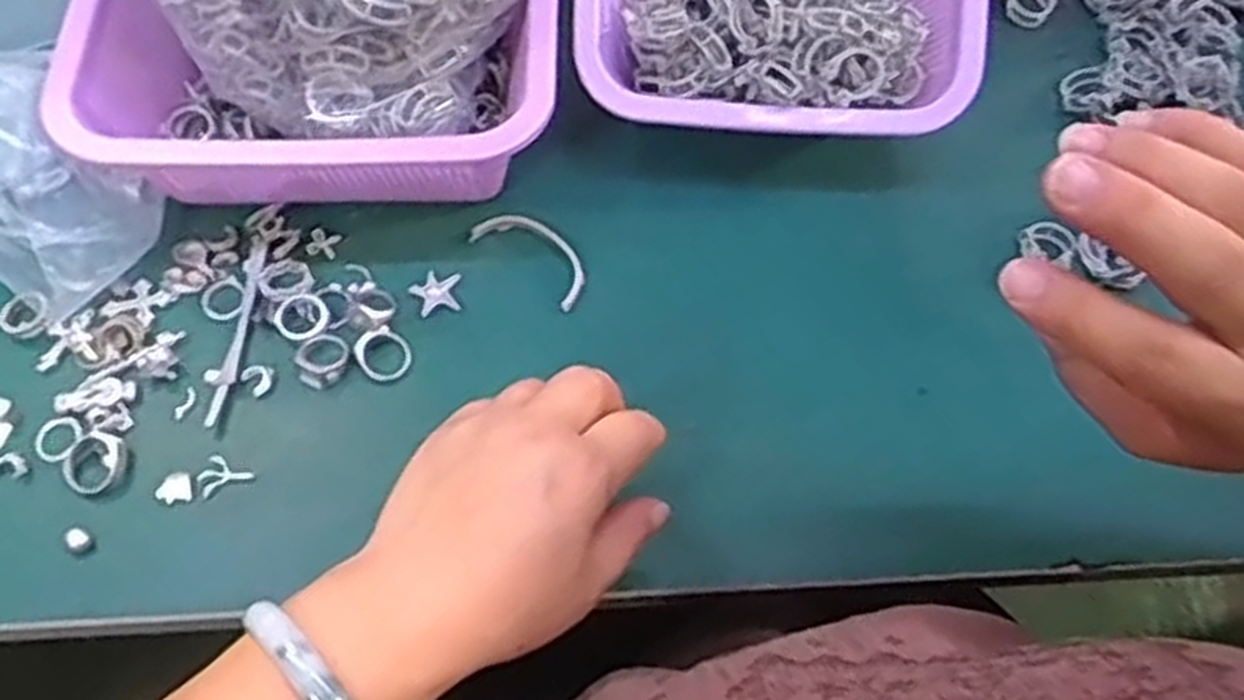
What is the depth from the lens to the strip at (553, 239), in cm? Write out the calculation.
Edges: (477, 223), (578, 299)
True size parallel to the image plane ≈ 6.2 cm
Size in the image = sqrt((578 - 477)^2 + (299 - 223)^2) = 126 px
Focal length ≈ 1050 px
Depth = focal length * true size / size in the image = 1050 * 6.2 / 126 = 51.7 cm
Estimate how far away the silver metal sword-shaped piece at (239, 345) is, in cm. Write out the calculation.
Edges: (267, 242), (204, 426)
True size parallel to the image plane ≈ 9.2 cm
Size in the image = sqrt((267 - 204)^2 + (426 - 242)^2) = 194 px
Depth = focal length * true size / size in the image = 1050 * 9.2 / 194 = 49.8 cm
